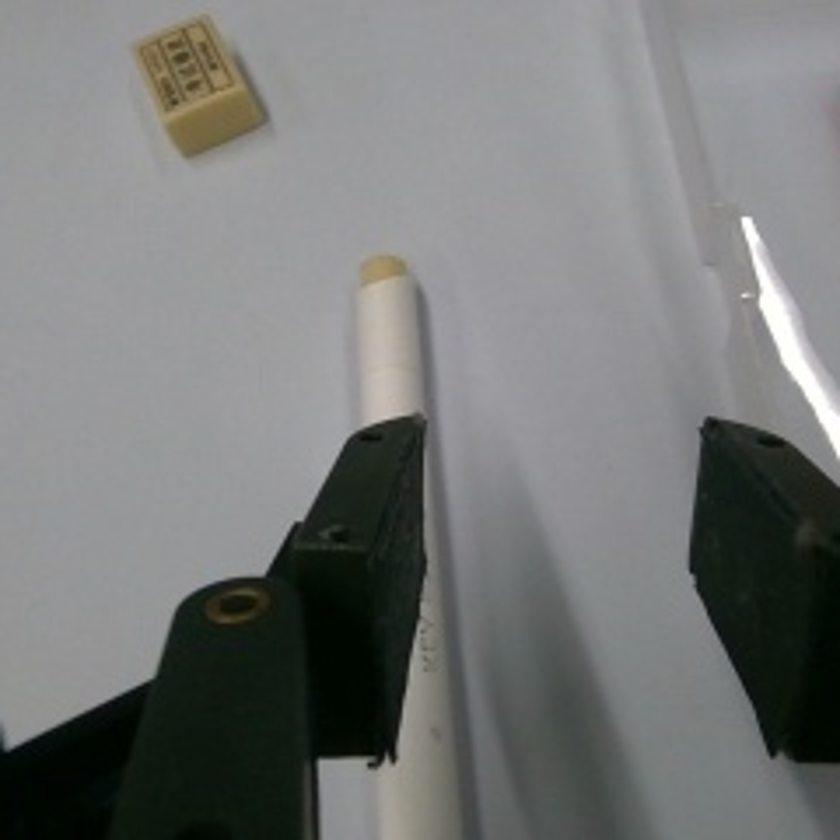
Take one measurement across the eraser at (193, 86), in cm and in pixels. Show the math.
Actual size ≈ 2.3 cm
Opposite edges: (155, 105), (240, 63)
Size in the image = √((240 - 155)² + (105 - 63)²) = 95 px
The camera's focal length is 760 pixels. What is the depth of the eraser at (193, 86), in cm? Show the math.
Distance from the camera = focal length · actual size / size in the image = 760 · 2.3 / 95 = 18.4 cm
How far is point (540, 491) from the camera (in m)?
0.148
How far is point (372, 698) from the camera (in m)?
0.073
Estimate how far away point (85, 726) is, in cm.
6.2
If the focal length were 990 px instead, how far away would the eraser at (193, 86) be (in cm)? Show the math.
Distance from the camera = focal length · actual size / size in the image = 990 · 2.3 / 95 = 24.0 cm
